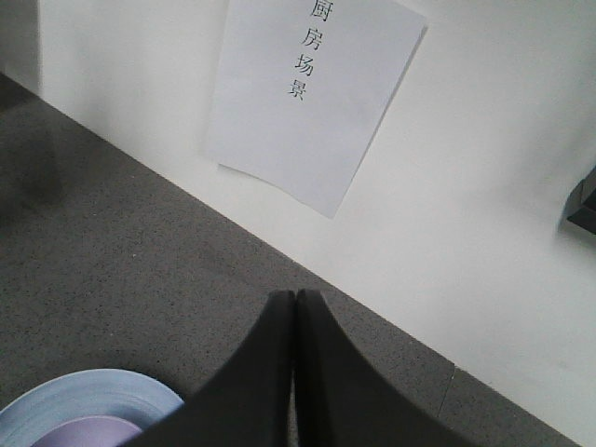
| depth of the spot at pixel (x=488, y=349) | 24.2 in |
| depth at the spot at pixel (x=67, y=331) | 21.7 in |
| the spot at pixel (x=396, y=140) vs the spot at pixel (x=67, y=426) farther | the spot at pixel (x=396, y=140) |
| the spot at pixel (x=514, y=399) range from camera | 24.9 in |
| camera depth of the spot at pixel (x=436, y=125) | 19.9 in |
